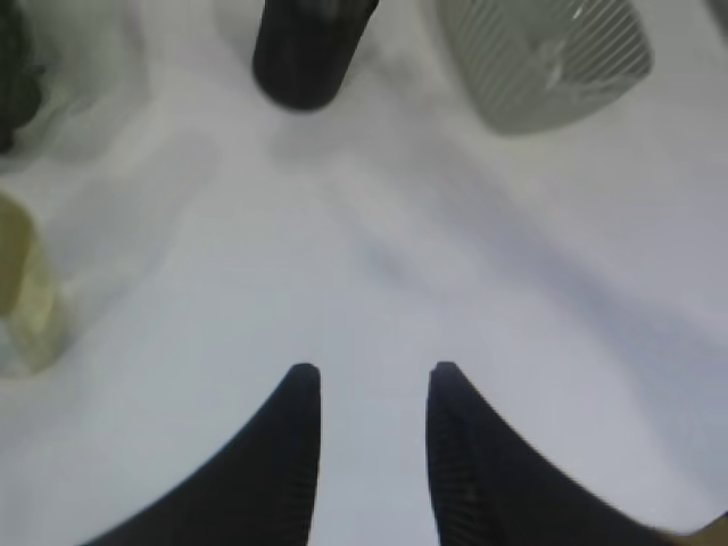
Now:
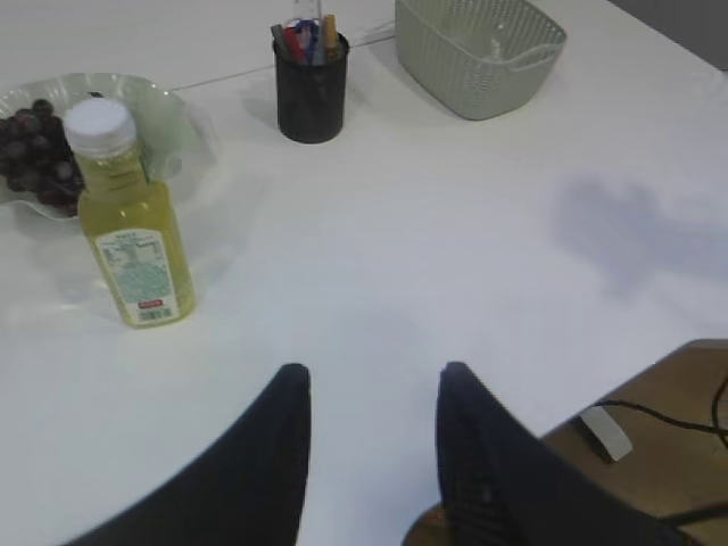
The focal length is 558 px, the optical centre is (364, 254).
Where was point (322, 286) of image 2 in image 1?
[250, 341]
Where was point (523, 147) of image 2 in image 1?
[549, 188]
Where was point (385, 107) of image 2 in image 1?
[399, 77]
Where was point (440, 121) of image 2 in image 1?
[462, 119]
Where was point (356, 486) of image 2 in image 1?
out of view
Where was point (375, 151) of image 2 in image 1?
[370, 145]
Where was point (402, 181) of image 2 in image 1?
[391, 201]
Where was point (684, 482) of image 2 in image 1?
hidden
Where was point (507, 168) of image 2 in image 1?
[522, 216]
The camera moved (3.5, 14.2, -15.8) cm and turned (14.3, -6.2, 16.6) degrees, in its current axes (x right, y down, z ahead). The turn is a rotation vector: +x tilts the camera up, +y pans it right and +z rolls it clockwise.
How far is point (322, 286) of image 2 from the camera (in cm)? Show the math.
Match in image 1: (250, 341)
Lens distortion: small
With the camera's turn undone = (250, 341) rotated by (-14.3, 6.2, -16.6) degrees = (357, 512)
Parallax in y = 512 - 286 = 226 px
Pixels from centre = 512 - 254 = 258 px
Depth = (focal length × move down - pixels from centre × move ahead) / parallax = (558 × 14.2 - 258 × (-15.8)) / 226 = (7923.6 - (-4076.4)) / 226 = 12000 / 226 = 53.1 cm
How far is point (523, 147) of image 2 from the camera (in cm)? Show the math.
Match in image 1: (549, 188)
Lens distortion: small
With the camera's turn undone = (549, 188) rotated by (-14.3, 6.2, -16.6) degrees = (608, 265)
Parallax in y = 265 - 147 = 118 px
Pixels from centre = 265 - 254 = 11 px
Depth = (focal length × move down - pixels from centre × move ahead) / parallax = (558 × 14.2 - 11 × (-15.8)) / 118 = (7923.6 - (-173.8)) / 118 = 8097.4 / 118 = 68.6 cm
